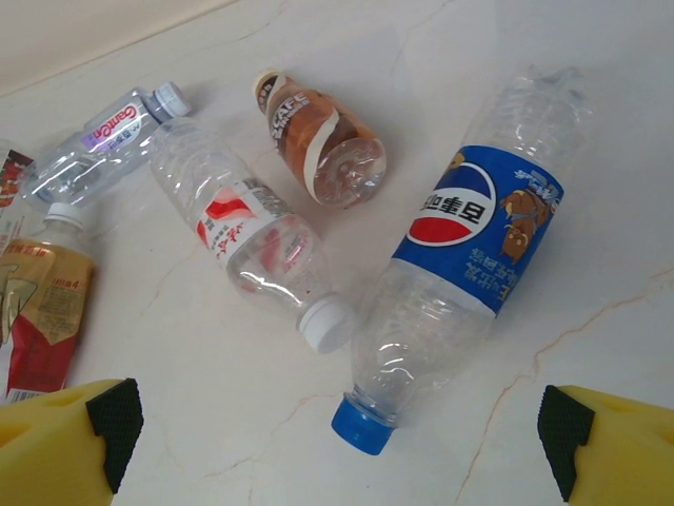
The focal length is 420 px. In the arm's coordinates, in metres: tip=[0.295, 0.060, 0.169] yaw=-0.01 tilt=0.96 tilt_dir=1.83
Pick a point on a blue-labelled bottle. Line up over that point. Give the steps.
Blue-labelled bottle: pixel (463, 253)
Spot straight below the gripper: (441, 428)
Error right in the image ~ 0.026 m
Error up in the image ~ 0.077 m
Image right, in the arm's axes = (cos(yaw), sin(yaw)) = (cos(-0.01), sin(-0.01)) = (1.000, -0.010)
Image up, in the arm's axes = (-sin(yaw), cos(yaw)) = (0.010, 1.000)
Move = error right * image right + error up * image up = 0.026 * (1.000, -0.010) + 0.077 * (0.010, 1.000) = (0.027, 0.077) m
New position = tip + move = (0.295, 0.060) + (0.027, 0.077) = (0.322, 0.137) m
Distance to move = sqrt(0.027**2 + 0.077**2) = 0.082 m
Already lined up (within 0.02 m)? 0.082 >= 0.02, so no
